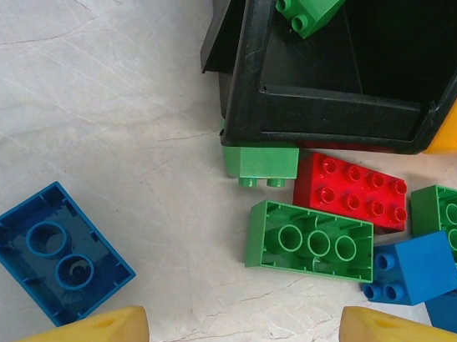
Because of the upturned green brick @ <311, 242>, which side of the frame is the risky lane, right or left?
A. left
B. right
B.
Which side of the upturned green brick @ <311, 242> do I nudge, right or left, so it ends up farther from the middle of the image?
A. right
B. left
B.
If arms enter from the left and right edges of the photo and the nearer arm always does the grasp, should the right arm take the green lego @ <307, 12>?
A. no
B. yes
B.
